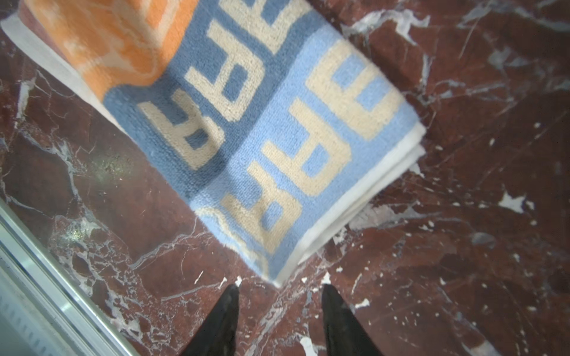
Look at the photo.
Question: Robot, how far are your fingertips from the cloth at pixel (276, 129)? No need to be exact.
Answer: 8 cm

